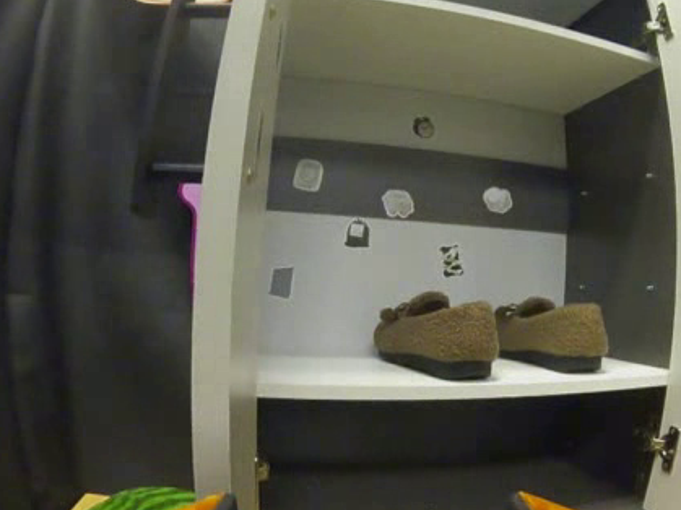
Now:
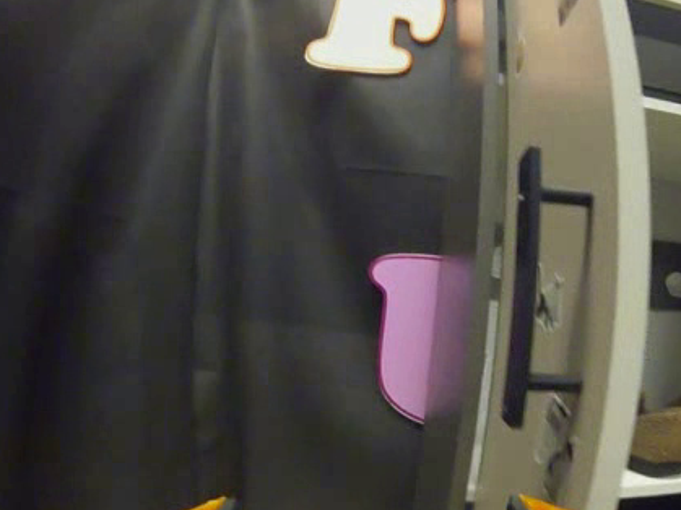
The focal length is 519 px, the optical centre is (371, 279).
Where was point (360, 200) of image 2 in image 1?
[175, 127]
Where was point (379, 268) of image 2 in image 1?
[188, 187]
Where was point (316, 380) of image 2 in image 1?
[130, 307]
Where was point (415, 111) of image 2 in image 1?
hidden
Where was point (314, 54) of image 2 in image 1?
out of view
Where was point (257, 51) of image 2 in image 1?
out of view
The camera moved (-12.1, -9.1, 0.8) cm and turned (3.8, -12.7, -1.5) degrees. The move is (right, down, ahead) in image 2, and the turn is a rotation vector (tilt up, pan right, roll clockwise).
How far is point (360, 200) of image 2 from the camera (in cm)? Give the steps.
Same point in image 1: (175, 127)
Lens distortion: too large to triangulate
Estimated depth ≈ 83.4 cm
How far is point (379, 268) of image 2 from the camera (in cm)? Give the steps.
Same point in image 1: (188, 187)
Lens distortion: too large to triangulate
Estimated depth ≈ 82.9 cm
